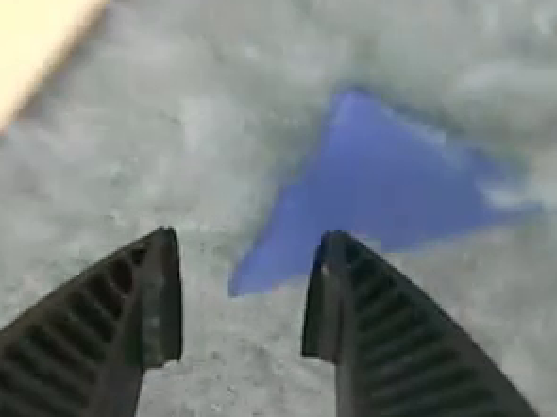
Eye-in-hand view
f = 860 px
| farther of point (23, 329) and point (293, 333) | point (293, 333) |
| farther object (point (82, 342) | point (170, 214)) | point (170, 214) |
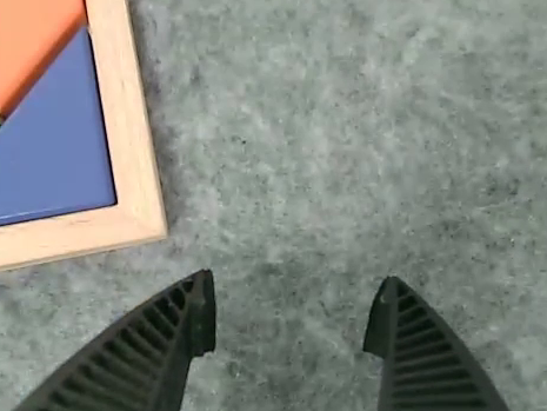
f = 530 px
| farther of point (144, 384) and point (46, 81) | point (46, 81) |
